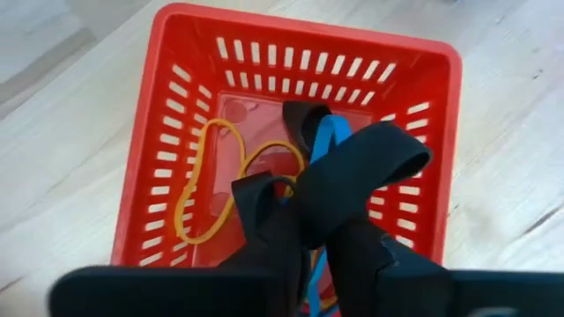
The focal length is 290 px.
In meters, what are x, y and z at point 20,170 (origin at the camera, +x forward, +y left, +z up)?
(0.154, 0.144, -0.005)

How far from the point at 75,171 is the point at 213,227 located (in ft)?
0.274

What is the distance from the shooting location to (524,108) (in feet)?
0.534

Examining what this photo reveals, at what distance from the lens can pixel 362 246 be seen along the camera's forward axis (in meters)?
0.069

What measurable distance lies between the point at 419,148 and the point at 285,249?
0.054 metres

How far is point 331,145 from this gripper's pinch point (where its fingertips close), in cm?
3.0

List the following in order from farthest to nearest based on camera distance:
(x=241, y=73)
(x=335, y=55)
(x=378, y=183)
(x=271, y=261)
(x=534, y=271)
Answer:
(x=534, y=271) > (x=241, y=73) > (x=335, y=55) > (x=378, y=183) > (x=271, y=261)

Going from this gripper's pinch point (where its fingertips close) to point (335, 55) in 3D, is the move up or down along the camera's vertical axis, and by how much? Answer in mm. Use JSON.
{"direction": "up", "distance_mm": 61}

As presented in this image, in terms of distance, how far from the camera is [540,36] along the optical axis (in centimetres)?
16.5

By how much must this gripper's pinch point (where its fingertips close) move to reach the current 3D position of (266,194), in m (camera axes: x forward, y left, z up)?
(0.013, 0.018, 0.005)

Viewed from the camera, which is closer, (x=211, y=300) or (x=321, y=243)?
(x=211, y=300)

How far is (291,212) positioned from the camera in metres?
0.090

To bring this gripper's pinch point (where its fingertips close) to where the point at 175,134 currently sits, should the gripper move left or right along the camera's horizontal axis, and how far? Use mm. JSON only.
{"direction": "left", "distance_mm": 56}

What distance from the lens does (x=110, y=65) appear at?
15.8 cm

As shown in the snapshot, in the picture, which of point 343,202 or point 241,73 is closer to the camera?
point 343,202

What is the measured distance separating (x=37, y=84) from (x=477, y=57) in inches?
9.84

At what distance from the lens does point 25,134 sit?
6.12 inches

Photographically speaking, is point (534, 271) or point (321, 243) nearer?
point (321, 243)

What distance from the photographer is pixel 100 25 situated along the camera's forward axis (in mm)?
160

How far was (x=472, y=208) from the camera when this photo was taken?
15.9 cm

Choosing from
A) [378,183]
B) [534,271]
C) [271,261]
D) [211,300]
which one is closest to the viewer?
[211,300]

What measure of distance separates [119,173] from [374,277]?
147 millimetres

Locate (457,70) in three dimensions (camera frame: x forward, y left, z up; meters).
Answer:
(0.103, -0.063, 0.033)

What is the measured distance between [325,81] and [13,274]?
0.192 metres

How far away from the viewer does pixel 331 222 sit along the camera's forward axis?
8.9 cm

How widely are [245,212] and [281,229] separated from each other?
0.046 m

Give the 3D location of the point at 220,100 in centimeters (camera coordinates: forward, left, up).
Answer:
(15.5, 3.5, 3.3)
